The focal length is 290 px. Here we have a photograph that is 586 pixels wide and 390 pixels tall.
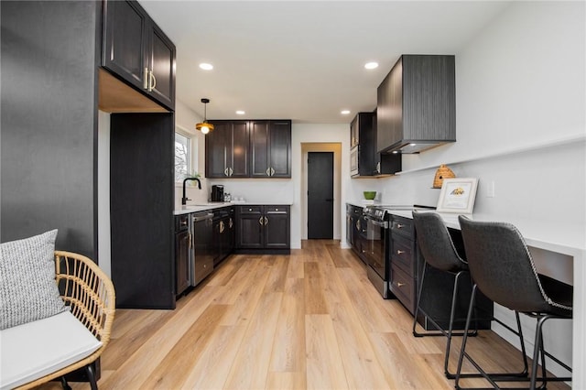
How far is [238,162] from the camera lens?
17.1 ft

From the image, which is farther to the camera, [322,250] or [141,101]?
[322,250]

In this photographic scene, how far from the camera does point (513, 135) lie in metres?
2.05

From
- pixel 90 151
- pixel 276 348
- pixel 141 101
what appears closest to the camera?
pixel 90 151

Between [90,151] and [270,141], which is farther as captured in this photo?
[270,141]

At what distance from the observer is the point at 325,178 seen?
6.85 metres

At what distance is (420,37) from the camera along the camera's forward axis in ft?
8.10

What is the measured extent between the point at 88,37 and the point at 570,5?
8.82 feet

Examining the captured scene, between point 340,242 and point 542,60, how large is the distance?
4.87 m

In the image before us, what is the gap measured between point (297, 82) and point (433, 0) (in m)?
1.75

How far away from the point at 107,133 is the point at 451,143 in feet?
10.7

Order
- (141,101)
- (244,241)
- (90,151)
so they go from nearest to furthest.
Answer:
(90,151) → (141,101) → (244,241)

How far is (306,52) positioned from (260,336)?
8.18 feet

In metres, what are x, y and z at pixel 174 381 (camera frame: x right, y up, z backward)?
(-0.66, -1.04, -1.61)

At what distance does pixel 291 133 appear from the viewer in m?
5.35

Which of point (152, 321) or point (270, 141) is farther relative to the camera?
point (270, 141)

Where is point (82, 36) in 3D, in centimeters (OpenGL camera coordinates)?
(-117, 89, -160)

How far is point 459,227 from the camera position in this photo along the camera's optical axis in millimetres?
1688

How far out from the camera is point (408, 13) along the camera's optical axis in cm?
213

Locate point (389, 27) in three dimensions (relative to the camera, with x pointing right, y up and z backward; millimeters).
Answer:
(779, 1348, -2318)

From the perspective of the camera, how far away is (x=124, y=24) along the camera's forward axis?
186 centimetres

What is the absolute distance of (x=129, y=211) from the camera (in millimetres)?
2596

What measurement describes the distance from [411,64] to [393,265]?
1.97 meters
